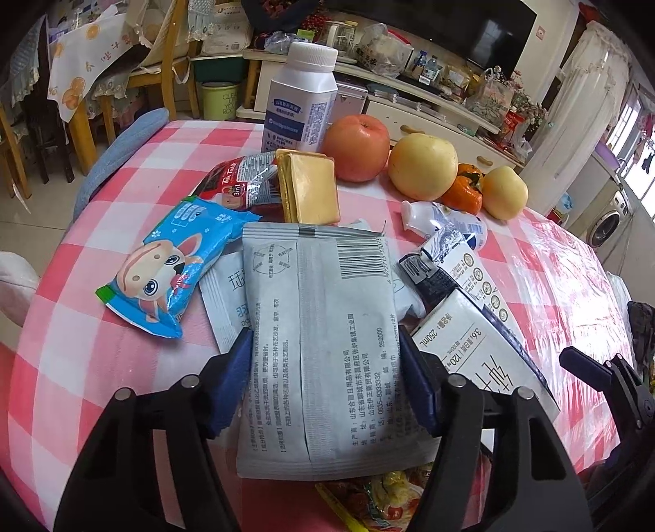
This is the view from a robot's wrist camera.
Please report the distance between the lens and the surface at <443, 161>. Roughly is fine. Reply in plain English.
From the look of it, the surface at <443, 161> is 23 cm from the camera.
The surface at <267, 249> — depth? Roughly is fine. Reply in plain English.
From the lens, the surface at <267, 249> is about 14 cm away.
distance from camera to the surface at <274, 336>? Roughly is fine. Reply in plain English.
Along the camera's viewing axis, the surface at <274, 336> is 11 cm out.
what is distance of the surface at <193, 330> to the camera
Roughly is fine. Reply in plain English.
The depth of the surface at <193, 330> is 14 cm.
